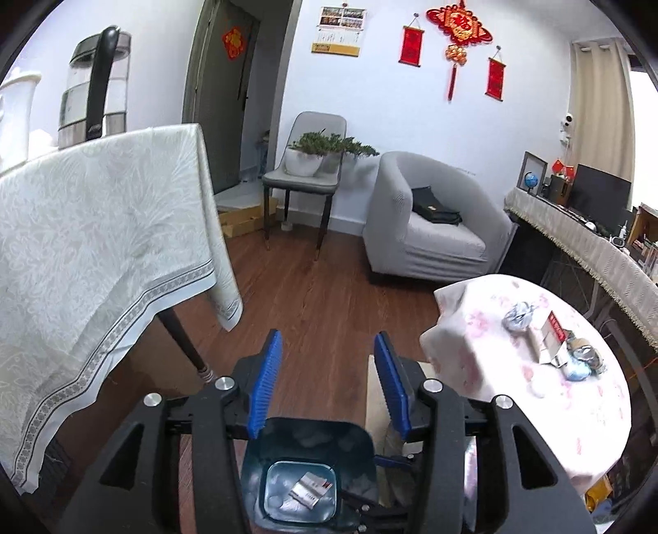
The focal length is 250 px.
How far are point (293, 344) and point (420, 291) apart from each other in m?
0.785

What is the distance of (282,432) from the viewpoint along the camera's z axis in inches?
16.92

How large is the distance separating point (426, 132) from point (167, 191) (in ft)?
5.309

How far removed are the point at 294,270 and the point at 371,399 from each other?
797mm

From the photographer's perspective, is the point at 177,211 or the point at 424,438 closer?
the point at 424,438

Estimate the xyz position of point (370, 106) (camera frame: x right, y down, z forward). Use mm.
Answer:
(284, -1076, 1365)

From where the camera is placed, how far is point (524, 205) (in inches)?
50.67

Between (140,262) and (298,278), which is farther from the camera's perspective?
(298,278)

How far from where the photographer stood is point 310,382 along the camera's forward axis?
0.774 m

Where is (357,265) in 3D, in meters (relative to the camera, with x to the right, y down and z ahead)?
(0.176, -0.039, 1.465)

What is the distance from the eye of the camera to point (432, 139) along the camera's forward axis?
140.3cm

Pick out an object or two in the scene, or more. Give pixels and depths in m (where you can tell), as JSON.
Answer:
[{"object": "small carton", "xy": [552, 343]}, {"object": "round table", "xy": [485, 369], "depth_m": 0.246}]

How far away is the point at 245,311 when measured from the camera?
3.328 ft

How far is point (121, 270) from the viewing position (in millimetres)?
253

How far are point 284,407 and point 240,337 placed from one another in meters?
0.331

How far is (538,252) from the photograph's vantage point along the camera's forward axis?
1332 millimetres

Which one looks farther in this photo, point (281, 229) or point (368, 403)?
point (281, 229)

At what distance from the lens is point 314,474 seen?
50.5 centimetres
